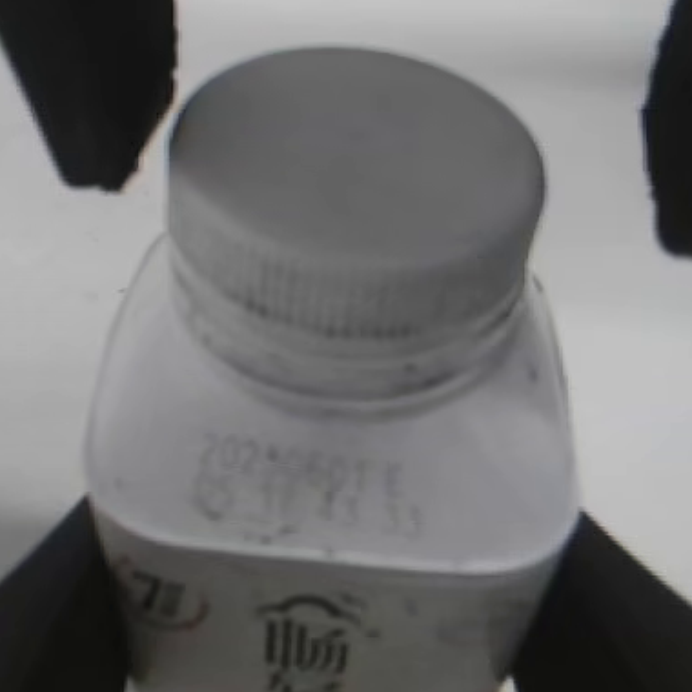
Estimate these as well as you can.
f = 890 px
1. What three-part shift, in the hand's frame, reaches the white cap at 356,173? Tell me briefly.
About 0.2 centimetres right, 5.6 centimetres up and 1.6 centimetres back.
